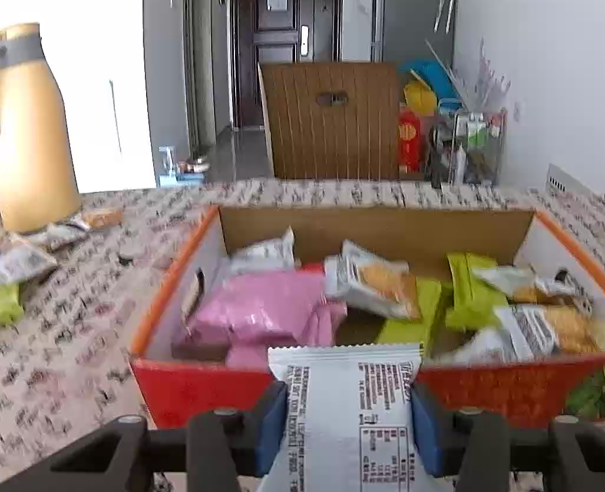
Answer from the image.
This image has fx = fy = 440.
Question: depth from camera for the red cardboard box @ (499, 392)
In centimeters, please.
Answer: 21.7 centimeters

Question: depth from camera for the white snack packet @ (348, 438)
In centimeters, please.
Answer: 11.7 centimeters

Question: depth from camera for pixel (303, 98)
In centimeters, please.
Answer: 114.4 centimeters

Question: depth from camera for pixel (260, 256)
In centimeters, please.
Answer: 39.4 centimeters

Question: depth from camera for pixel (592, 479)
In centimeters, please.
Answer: 5.6 centimeters

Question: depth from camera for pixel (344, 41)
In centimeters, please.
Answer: 428.2 centimeters

